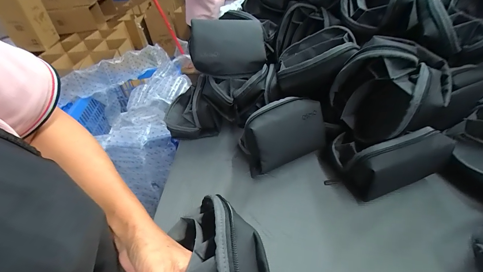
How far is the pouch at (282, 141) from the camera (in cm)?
45.9
